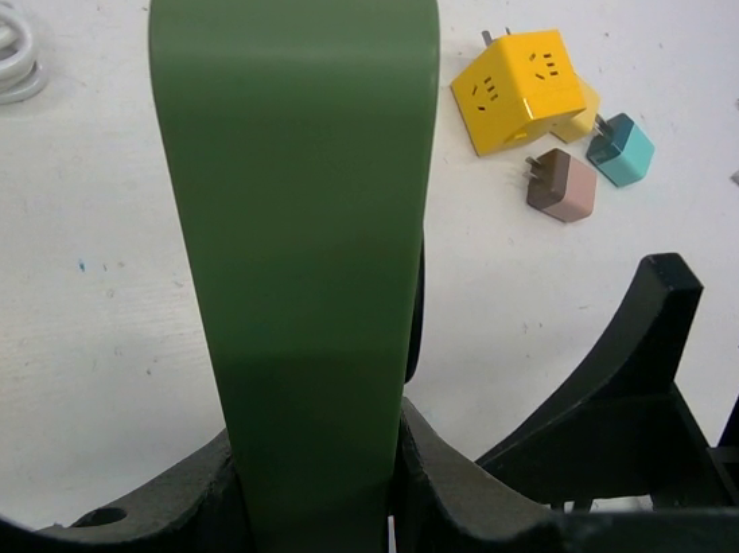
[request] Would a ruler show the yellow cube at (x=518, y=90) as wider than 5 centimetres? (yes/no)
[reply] yes
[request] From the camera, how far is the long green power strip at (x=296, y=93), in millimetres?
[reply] 52
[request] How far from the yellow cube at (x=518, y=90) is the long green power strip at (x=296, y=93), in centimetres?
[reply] 32.6
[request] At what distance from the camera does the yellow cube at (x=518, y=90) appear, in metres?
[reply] 0.335
